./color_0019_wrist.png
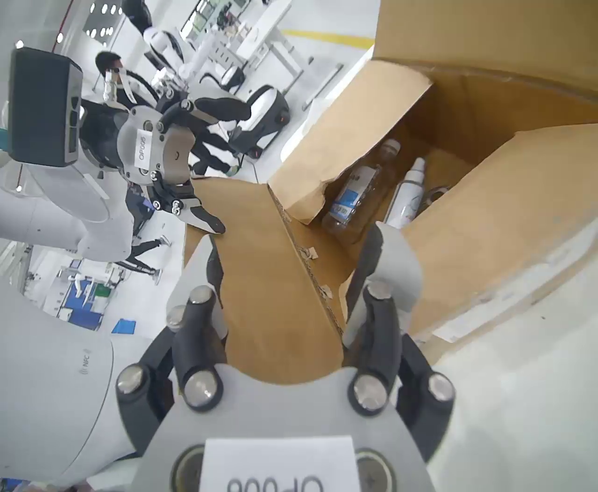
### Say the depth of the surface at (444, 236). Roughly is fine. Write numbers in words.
Eighteen centimetres

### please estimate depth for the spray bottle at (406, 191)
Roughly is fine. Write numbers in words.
Thirty-two centimetres

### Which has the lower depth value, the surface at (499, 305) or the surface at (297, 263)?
The surface at (499, 305)

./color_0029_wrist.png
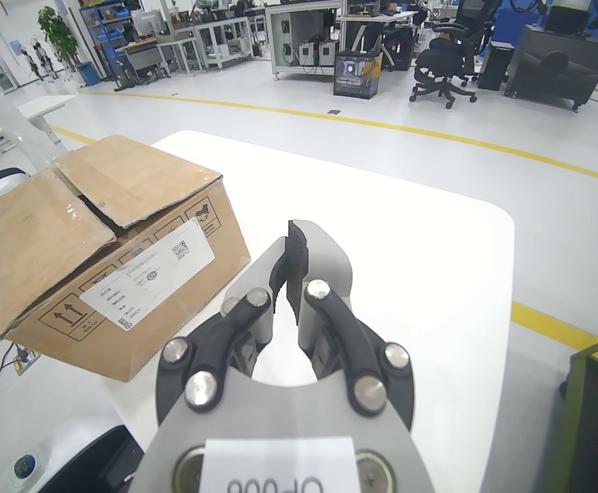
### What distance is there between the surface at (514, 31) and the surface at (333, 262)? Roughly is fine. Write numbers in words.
Four hundred thirty-eight centimetres

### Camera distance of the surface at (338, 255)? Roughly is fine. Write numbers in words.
Ten centimetres

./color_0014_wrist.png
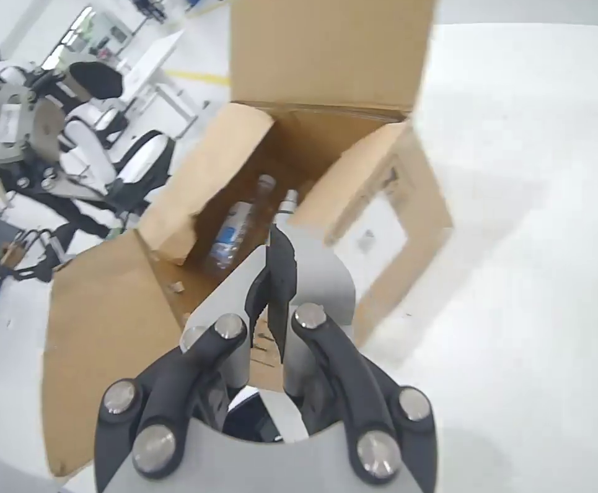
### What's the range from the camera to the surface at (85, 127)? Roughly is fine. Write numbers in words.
One hundred ninety centimetres

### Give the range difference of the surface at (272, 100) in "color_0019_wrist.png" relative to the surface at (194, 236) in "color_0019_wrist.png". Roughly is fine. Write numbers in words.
One hundred seventy-eight centimetres

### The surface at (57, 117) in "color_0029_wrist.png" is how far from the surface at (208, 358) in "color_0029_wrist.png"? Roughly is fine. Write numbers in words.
Five hundred fifty-five centimetres

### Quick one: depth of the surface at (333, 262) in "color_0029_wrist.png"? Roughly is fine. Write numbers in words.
Ten centimetres

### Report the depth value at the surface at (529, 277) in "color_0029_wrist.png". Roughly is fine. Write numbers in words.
Ninety-two centimetres

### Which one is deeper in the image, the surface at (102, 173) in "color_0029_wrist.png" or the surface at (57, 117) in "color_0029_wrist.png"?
The surface at (57, 117) in "color_0029_wrist.png"

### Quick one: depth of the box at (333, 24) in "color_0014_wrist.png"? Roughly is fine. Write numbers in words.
Twenty-four centimetres

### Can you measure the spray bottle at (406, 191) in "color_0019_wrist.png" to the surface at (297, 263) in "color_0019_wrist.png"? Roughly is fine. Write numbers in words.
Twenty centimetres

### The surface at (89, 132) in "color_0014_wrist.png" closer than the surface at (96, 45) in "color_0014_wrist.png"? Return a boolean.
True

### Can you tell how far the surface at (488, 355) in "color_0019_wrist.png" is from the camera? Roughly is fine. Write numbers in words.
Twenty-two centimetres

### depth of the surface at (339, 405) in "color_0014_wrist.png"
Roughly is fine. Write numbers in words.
Seven centimetres

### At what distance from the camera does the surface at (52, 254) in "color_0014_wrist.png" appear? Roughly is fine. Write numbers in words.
One hundred seventy-seven centimetres

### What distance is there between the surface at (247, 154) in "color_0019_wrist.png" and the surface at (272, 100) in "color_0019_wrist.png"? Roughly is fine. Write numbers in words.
Sixty-one centimetres

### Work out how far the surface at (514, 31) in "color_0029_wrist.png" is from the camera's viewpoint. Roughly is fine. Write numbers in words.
Two hundred thirty-three centimetres

